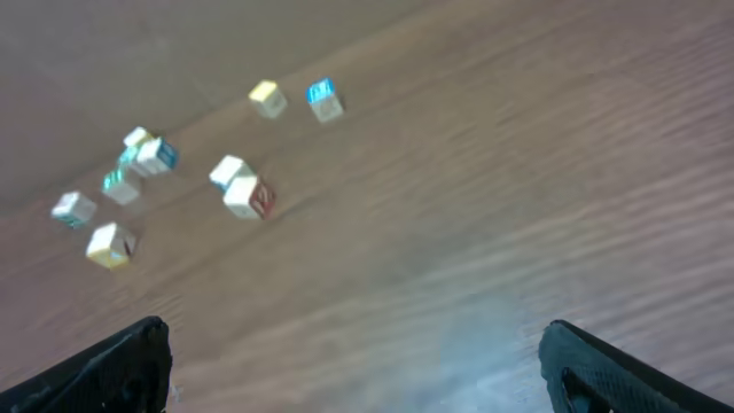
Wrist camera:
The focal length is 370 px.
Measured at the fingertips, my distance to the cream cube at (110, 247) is 385 mm.
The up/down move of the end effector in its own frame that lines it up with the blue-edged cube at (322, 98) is 10 mm up.
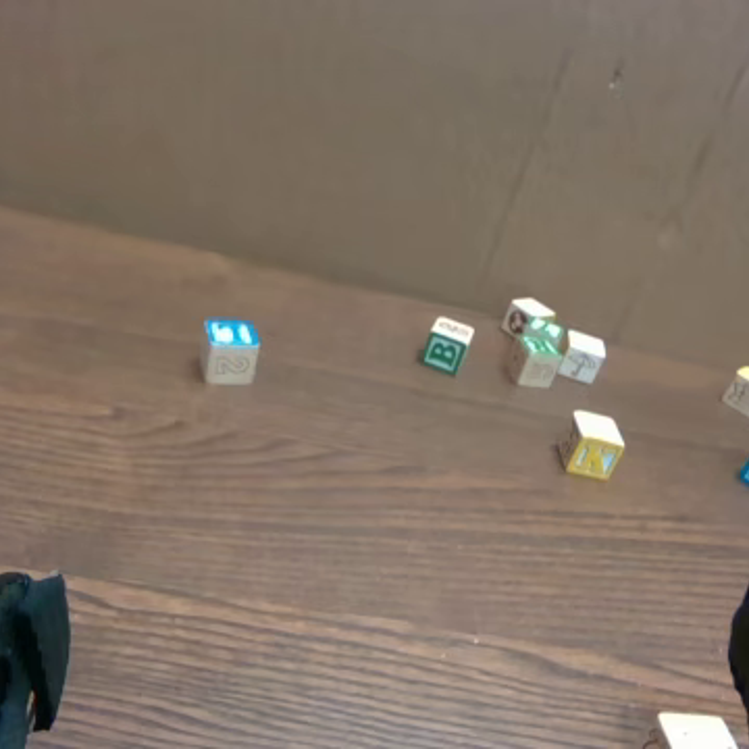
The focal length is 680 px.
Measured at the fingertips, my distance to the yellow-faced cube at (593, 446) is 369 mm.
